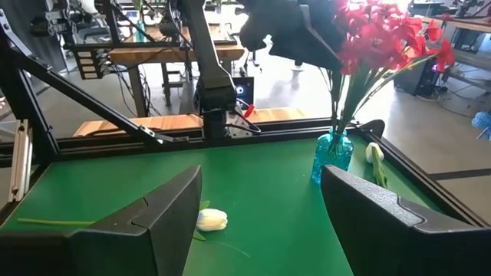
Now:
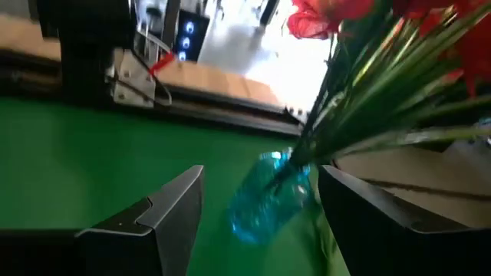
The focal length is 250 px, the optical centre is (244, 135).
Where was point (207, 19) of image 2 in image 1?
[252, 77]
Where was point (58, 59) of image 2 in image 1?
[201, 126]
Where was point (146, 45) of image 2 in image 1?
[235, 106]
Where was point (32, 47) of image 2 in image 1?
[183, 125]
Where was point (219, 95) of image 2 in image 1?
[285, 120]
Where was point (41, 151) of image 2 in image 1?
[212, 167]
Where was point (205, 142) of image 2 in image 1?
[286, 147]
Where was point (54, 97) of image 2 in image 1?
[205, 144]
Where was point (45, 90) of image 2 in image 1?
[201, 141]
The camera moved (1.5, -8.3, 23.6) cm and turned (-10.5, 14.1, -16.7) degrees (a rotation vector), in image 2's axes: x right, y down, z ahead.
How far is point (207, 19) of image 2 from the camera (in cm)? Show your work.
Same point in image 1: (252, 77)
Lens distortion: small
Corrected for the turn = (252, 77) rotated by (10.5, -14.1, 16.7) degrees = (214, 21)
Disparity in x = 214 - 207 = 7 px, too small to triangulate
Estimated depth ≈ 176.8 cm
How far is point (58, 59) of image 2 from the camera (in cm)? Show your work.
Same point in image 1: (201, 126)
Lens distortion: small
Corrected for the turn = (201, 126) rotated by (10.5, -14.1, 16.7) degrees = (144, 54)
Disparity in x = 144 - 58 = 86 px
Pixels from centre = 144 - 244 = -100 px
Depth = (focal length × move right - pixels from centre × move ahead) / disparity = (250 × 1.5 - (-100) × 23.6) / 86 = (375 - (-2360)) / 86 = 2735 / 86 = 31.8 cm
